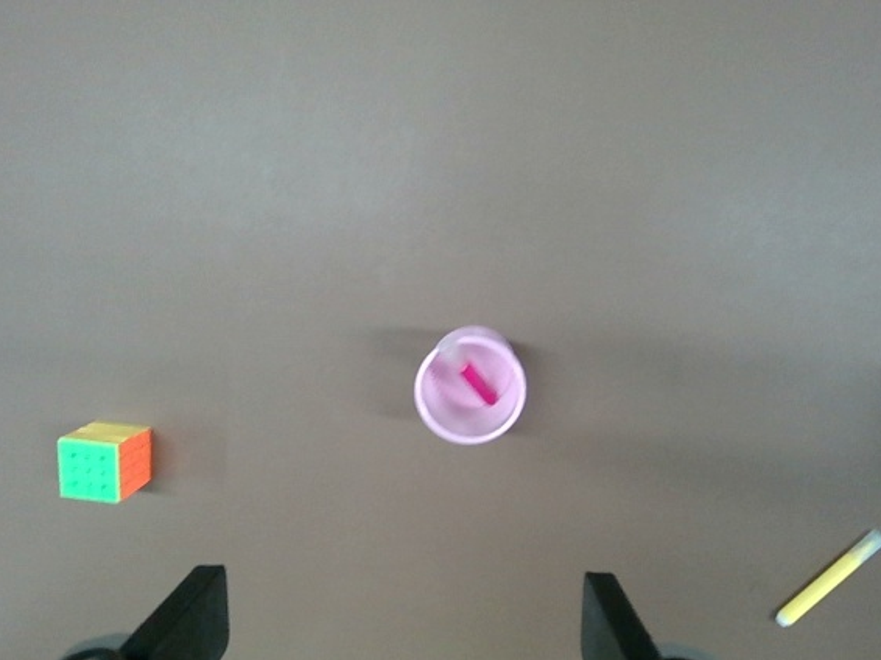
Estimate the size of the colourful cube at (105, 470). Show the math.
Actual size ≈ 8.3 cm
Edges: (105, 422), (105, 502)
Size in pixels = 502 − 422 = 80 px
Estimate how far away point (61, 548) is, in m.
0.66
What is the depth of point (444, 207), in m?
0.56
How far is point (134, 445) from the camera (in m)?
0.60
